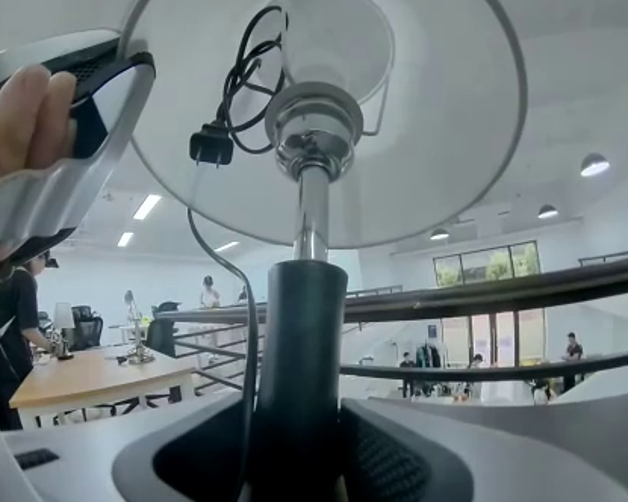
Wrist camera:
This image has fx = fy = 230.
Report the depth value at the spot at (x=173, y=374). 81.2 cm
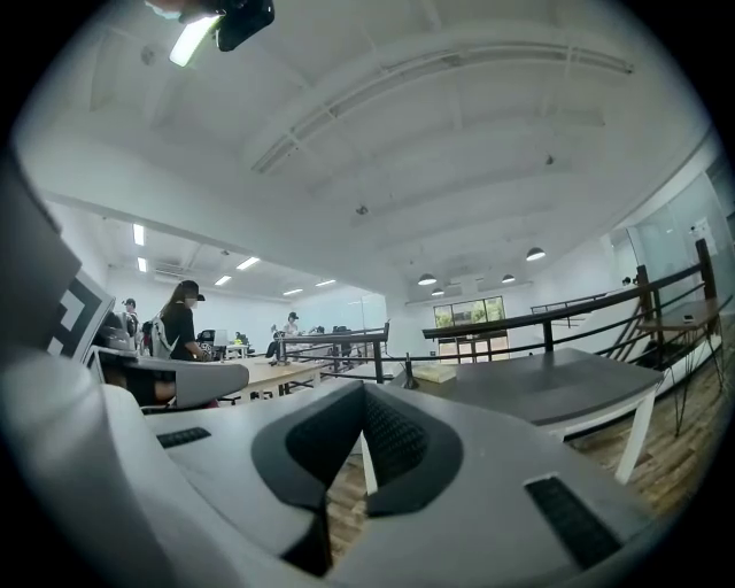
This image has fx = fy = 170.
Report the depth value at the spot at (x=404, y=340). 96.0 cm
